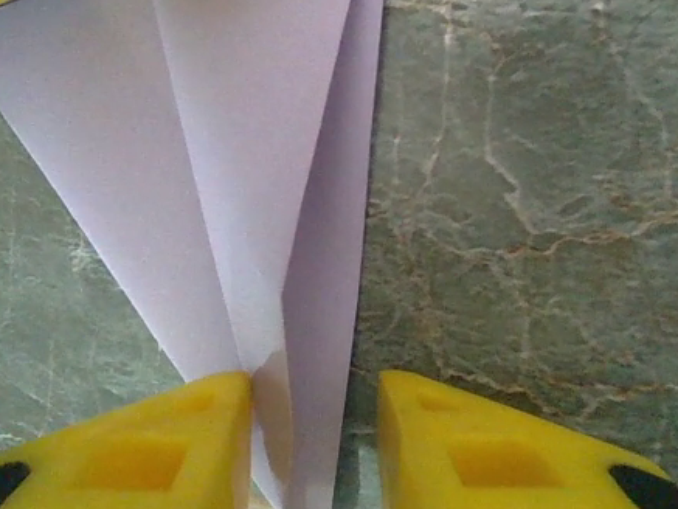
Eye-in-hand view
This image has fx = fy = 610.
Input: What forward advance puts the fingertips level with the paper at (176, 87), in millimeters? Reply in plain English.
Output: The forward offset of the paper at (176, 87) from the gripper's fingertips along the gripper's pointing direction is 25 millimeters.
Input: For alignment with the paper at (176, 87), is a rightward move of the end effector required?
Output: No
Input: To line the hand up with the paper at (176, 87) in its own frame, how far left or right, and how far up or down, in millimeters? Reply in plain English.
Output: The alignment correction needed for the paper at (176, 87) in the gripper's own frame is 23 millimeters to the left and 42 millimeters up.
